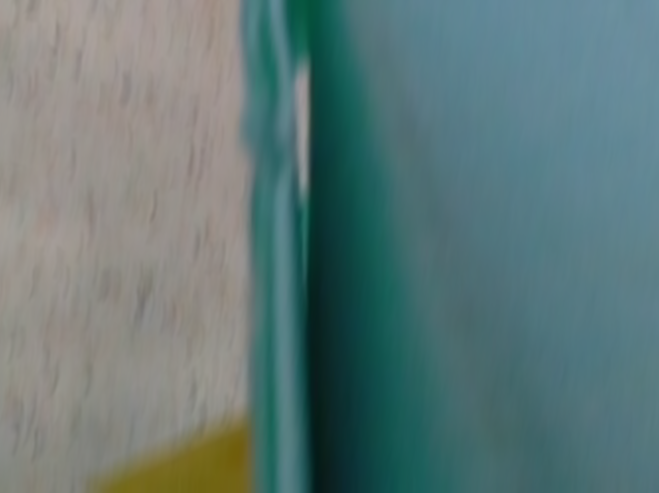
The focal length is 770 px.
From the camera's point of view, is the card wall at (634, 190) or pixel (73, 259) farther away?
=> pixel (73, 259)
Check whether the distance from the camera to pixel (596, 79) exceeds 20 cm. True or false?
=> false
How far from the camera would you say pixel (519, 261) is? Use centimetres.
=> 6.2 cm
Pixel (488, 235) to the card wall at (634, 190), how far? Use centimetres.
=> 1.3 cm
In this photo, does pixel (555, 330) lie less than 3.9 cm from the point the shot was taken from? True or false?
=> false
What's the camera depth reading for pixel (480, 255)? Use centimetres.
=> 6.3 cm
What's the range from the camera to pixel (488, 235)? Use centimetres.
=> 6.3 cm
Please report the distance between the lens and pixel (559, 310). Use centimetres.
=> 6.1 cm
